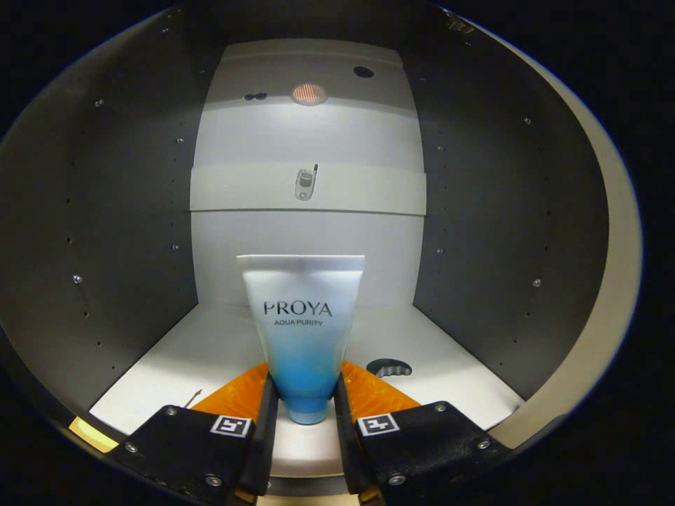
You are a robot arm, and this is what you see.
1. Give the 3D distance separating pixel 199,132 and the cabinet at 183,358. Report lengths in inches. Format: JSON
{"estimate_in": 13.5}
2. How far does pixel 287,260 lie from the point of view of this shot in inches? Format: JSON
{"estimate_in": 3.1}
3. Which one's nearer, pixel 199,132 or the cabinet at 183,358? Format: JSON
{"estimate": "cabinet at 183,358"}
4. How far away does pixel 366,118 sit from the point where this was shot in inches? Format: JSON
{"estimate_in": 11.5}
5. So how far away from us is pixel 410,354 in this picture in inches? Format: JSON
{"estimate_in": 8.6}
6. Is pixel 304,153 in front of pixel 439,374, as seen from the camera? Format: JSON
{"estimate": false}
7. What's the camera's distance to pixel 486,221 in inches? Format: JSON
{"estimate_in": 7.9}
